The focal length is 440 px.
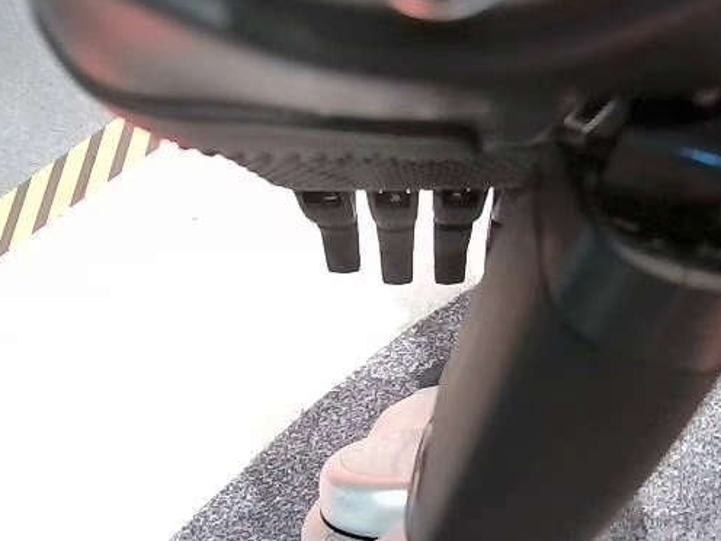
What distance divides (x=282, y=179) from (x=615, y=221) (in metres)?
0.059

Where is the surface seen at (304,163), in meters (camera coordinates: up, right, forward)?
(0.018, -0.009, 0.076)

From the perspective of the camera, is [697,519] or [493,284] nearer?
[493,284]

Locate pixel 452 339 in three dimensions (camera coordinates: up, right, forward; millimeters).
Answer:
(-82, 109, 506)

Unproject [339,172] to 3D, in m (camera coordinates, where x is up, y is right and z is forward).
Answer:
(0.017, -0.003, 0.081)

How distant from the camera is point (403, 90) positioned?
0.177 ft

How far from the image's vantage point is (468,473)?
3.13 inches

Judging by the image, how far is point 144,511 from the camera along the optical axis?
51.7 cm

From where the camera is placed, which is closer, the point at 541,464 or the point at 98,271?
the point at 541,464

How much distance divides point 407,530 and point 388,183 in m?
0.088

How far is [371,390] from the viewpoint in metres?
0.510

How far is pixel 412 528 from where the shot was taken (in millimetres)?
106

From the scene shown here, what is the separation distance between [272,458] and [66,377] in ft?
0.937

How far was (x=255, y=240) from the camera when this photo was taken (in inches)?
23.20

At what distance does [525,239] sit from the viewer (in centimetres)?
6.2

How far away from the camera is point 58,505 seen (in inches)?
21.14

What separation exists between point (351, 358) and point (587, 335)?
1.577ft

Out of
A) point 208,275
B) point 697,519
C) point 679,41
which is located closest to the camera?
point 679,41

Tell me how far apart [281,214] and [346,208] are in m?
0.469

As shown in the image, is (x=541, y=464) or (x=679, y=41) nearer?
(x=679, y=41)

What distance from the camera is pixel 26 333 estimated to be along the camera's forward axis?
61.4 cm

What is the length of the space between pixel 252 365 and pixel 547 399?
20.37 inches

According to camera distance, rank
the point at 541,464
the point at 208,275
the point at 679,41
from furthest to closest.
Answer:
the point at 208,275 > the point at 541,464 > the point at 679,41
